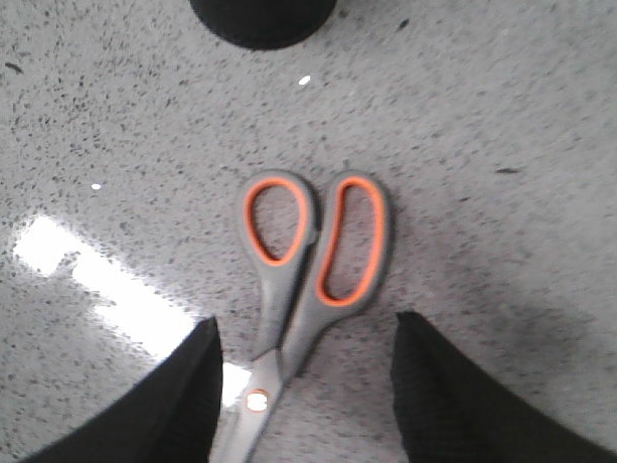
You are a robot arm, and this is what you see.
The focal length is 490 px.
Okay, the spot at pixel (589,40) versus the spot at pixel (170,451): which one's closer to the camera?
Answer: the spot at pixel (170,451)
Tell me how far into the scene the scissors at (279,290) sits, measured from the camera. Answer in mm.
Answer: 232mm
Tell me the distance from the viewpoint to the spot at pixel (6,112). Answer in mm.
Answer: 249mm
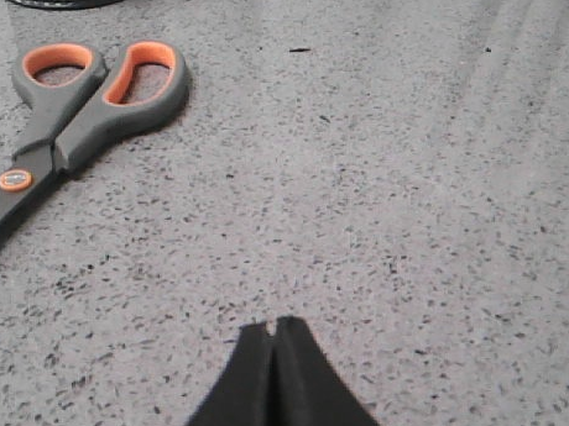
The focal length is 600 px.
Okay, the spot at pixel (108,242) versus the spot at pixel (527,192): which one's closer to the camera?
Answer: the spot at pixel (108,242)
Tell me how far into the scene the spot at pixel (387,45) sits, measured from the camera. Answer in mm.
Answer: 331mm
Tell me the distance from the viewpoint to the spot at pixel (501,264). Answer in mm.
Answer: 199mm
